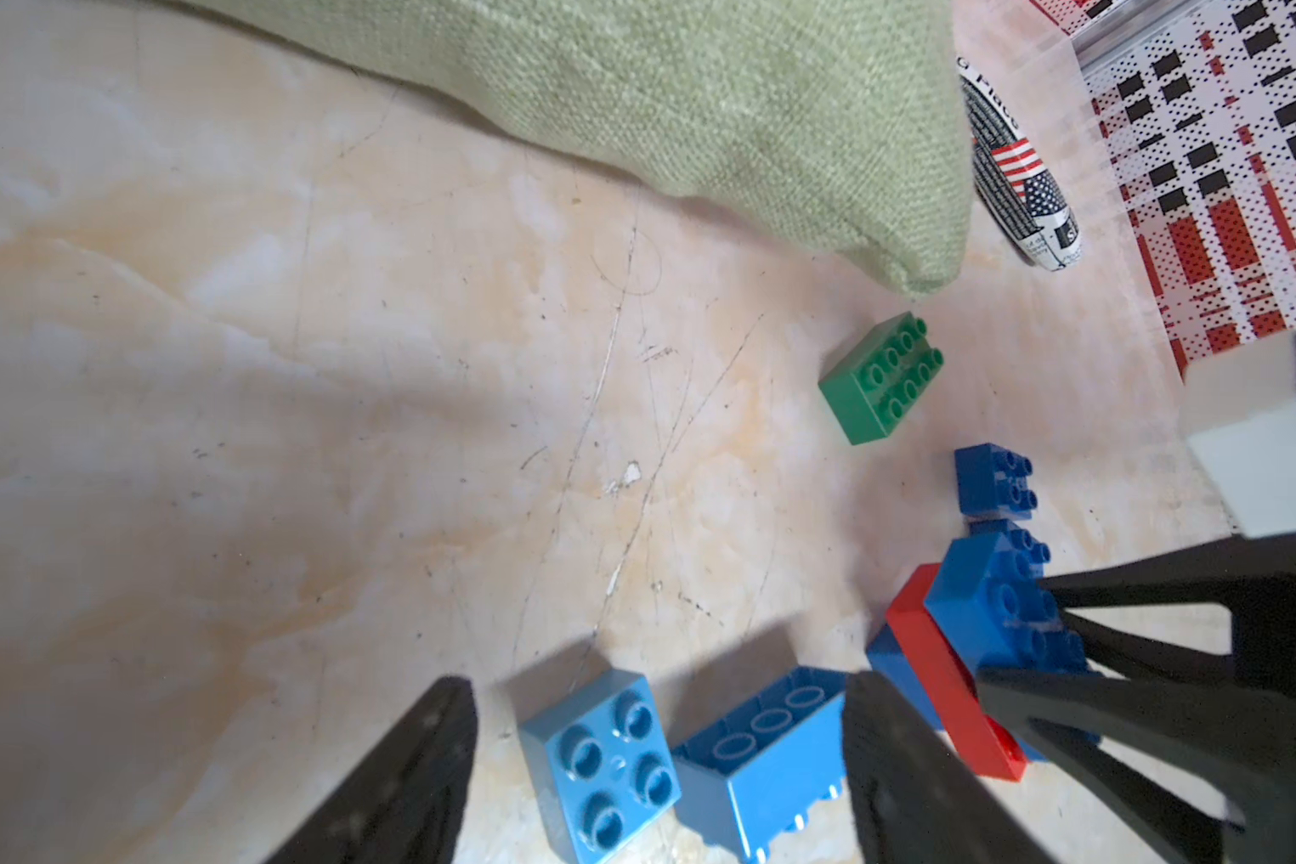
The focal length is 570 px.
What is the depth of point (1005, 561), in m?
0.186
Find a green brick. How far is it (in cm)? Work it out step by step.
Location: (882, 378)
Edges: (853, 346), (910, 407)
Size in pixels = sqrt((910 - 853)^2 + (407 - 346)^2) = 83 px
Real size: about 3.5 cm
Distance from the camera = focal length * real size / size in pixels = 570 * 3.5 / 83 = 24.0 cm
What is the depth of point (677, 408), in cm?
21.1
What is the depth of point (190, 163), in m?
0.146
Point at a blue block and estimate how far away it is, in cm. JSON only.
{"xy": [981, 626], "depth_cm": 17.5}
